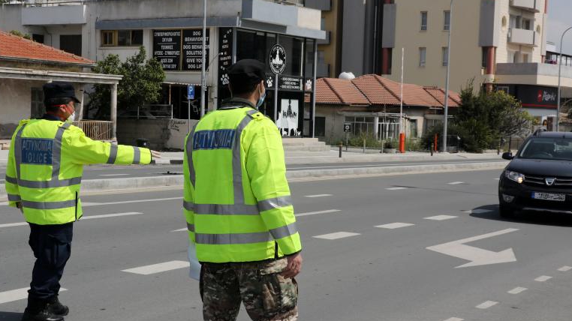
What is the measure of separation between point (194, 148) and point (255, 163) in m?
0.42

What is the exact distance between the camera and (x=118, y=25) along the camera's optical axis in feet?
135

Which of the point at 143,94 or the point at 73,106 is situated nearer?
the point at 73,106

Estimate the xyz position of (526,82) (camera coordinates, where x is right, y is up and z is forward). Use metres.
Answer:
(20.15, 6.58, 67.91)

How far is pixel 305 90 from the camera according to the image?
4428cm

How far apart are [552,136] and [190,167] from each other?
12282 millimetres

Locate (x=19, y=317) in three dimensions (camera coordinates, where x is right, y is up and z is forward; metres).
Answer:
(-2.11, -1.24, 6.30)

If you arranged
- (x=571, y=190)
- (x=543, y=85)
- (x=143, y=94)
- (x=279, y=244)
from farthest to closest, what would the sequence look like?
(x=543, y=85)
(x=143, y=94)
(x=571, y=190)
(x=279, y=244)

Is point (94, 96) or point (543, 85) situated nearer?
point (94, 96)

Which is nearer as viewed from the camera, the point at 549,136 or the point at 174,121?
the point at 549,136

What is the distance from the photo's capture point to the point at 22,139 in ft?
20.0

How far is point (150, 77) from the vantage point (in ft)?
122

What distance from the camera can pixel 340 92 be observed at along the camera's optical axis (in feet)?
174

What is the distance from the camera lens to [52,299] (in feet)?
19.9

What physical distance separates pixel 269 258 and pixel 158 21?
37.5 metres

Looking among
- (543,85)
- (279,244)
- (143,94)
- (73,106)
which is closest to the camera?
(279,244)

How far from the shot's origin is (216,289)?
4089 mm

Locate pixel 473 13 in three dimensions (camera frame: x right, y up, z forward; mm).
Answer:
(15486, 12204, 66858)

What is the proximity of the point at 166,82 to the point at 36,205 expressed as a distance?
107ft

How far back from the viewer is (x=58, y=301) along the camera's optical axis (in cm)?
650

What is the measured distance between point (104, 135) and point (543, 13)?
5231cm

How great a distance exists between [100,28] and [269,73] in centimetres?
910

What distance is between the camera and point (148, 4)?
40480 mm
